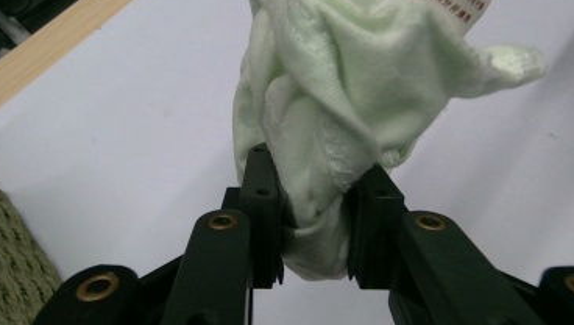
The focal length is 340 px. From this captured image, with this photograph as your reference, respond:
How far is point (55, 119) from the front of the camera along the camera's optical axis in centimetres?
28.8

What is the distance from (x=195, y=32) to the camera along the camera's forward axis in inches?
12.11

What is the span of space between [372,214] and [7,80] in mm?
426

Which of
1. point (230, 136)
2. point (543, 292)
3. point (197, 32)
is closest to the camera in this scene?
point (543, 292)

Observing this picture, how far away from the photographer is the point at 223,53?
0.29 metres

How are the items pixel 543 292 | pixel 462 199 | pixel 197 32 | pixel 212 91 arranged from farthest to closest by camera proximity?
1. pixel 197 32
2. pixel 212 91
3. pixel 462 199
4. pixel 543 292

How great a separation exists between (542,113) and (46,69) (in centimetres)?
44.4

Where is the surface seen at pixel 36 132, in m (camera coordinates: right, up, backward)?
(-0.214, 0.026, -0.285)

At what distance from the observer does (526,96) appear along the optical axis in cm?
23.5

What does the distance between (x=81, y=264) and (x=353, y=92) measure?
9.15 inches

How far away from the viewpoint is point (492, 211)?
20.4 centimetres

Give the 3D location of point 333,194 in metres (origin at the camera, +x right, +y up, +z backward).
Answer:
(0.011, -0.008, -0.083)

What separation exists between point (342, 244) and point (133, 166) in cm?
21.1

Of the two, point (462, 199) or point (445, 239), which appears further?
point (462, 199)

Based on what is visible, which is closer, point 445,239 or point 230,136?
point 445,239

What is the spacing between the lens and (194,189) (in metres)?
0.24

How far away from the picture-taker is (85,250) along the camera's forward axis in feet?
0.76

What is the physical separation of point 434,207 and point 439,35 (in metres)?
0.16

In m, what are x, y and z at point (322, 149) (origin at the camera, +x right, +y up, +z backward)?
(0.008, 0.003, -0.079)

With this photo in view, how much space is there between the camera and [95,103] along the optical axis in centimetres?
28.9

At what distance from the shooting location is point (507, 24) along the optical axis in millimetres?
264

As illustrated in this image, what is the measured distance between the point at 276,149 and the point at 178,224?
0.17 meters

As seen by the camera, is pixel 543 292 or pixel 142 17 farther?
pixel 142 17
